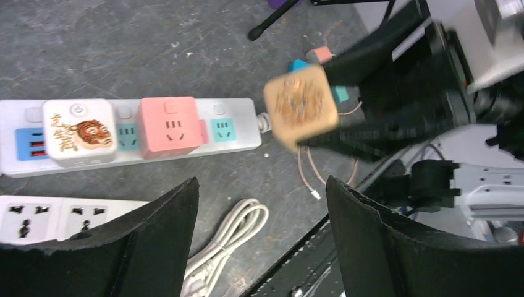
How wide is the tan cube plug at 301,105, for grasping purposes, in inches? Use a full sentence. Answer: To fit around the tan cube plug at 301,105, the fingers should spread 2.1 inches.
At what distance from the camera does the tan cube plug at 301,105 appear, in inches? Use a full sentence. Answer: The distance from the camera to the tan cube plug at 301,105 is 8.9 inches.
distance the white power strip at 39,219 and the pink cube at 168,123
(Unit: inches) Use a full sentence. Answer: A straight line from the white power strip at 39,219 to the pink cube at 168,123 would be 6.1 inches long.
